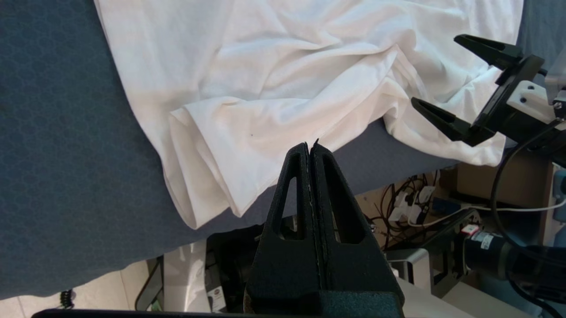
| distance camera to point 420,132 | 0.38m. |
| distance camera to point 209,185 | 0.24m. |
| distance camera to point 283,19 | 0.25m. |
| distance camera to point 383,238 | 1.04m. |
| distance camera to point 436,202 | 1.16m. |
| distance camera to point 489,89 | 0.45m. |
